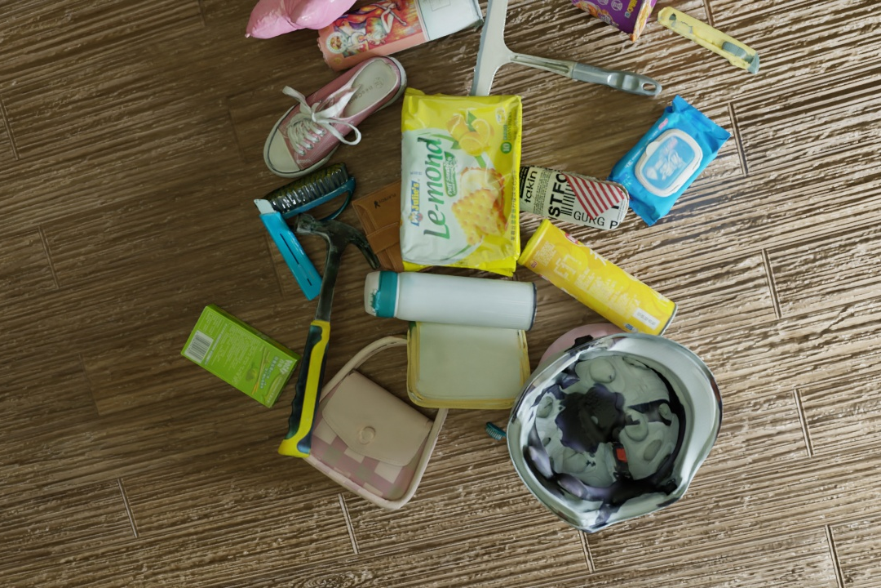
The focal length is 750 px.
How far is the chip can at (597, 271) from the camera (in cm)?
100.6
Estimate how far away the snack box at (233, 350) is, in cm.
109.4
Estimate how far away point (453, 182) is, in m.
0.952
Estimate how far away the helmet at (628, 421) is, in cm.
94.9
